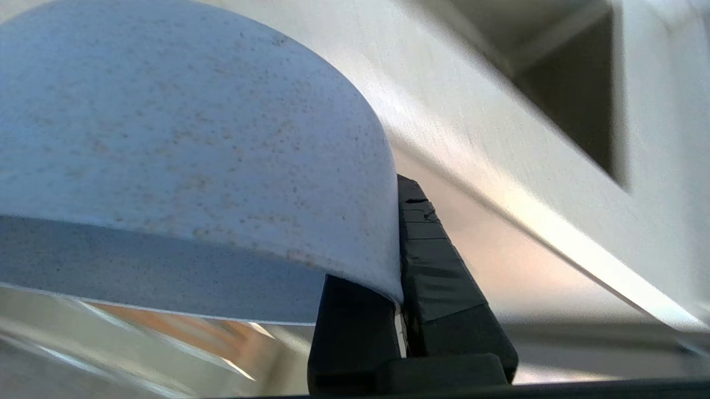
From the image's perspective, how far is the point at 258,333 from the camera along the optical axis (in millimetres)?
457

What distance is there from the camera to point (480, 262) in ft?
1.674

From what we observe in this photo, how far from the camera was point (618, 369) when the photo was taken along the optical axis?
55.5 cm

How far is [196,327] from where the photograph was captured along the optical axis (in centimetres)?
42.9

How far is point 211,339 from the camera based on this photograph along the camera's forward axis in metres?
0.430

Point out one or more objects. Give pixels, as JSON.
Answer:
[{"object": "blue bowl", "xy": [182, 167]}]
